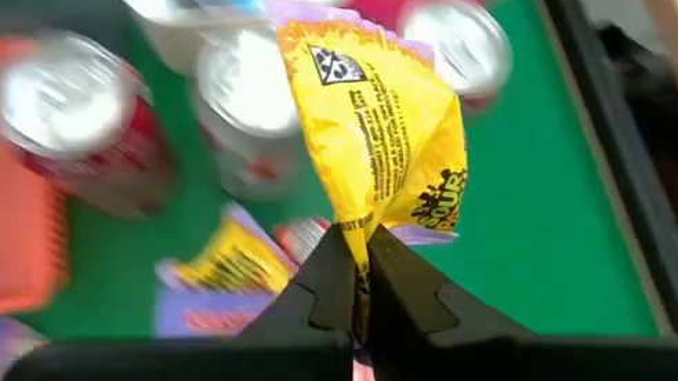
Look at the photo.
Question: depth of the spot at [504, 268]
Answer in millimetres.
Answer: 333 millimeters

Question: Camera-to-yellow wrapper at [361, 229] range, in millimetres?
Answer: 91 millimeters

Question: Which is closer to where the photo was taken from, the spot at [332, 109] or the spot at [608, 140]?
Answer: the spot at [332, 109]

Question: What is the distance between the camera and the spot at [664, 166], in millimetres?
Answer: 815 millimeters

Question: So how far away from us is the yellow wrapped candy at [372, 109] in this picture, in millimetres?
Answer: 98 millimeters

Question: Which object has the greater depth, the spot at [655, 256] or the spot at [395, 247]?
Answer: the spot at [655, 256]

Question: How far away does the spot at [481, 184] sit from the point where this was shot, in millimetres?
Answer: 345 millimeters

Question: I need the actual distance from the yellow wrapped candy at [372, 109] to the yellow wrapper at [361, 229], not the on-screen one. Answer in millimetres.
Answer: 26 millimeters

